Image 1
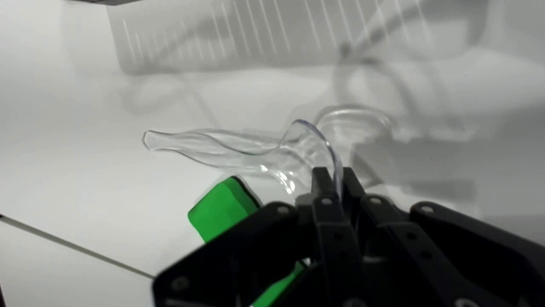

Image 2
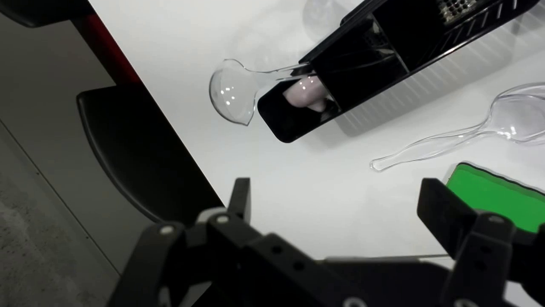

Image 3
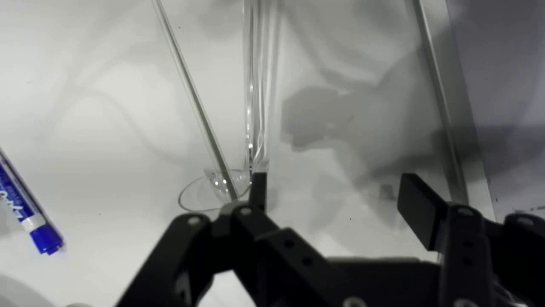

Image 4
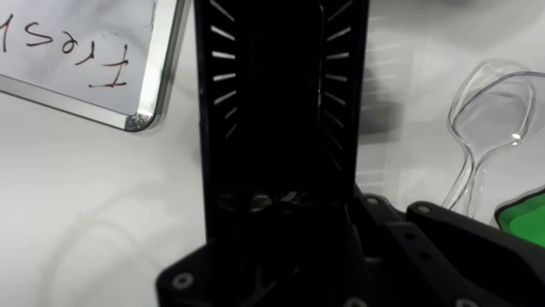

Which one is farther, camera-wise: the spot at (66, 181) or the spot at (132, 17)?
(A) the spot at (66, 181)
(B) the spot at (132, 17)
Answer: A
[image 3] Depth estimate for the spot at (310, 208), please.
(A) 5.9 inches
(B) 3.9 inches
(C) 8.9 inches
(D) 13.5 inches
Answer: C
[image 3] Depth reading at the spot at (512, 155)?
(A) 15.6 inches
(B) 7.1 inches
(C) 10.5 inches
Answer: B
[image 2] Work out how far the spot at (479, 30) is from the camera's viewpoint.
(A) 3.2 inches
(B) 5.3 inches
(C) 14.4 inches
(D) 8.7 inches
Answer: D
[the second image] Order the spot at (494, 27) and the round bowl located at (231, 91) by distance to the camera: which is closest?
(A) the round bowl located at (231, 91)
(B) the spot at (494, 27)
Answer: B
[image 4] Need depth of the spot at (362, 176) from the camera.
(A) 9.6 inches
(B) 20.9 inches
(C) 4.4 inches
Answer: A
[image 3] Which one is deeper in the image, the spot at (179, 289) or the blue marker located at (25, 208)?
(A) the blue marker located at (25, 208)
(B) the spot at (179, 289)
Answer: A
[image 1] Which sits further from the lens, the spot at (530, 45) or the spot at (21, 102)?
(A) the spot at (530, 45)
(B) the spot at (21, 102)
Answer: B
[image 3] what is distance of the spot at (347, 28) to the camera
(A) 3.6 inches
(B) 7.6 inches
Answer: B
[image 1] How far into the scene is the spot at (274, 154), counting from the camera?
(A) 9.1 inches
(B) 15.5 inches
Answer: A
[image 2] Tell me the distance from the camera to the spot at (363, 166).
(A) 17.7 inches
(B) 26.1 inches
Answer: A
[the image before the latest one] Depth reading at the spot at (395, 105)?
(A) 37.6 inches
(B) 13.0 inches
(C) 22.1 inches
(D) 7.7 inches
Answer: D
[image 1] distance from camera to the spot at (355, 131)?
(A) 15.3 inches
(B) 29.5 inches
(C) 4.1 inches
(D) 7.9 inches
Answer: D
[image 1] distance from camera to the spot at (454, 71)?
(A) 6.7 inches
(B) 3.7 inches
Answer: A
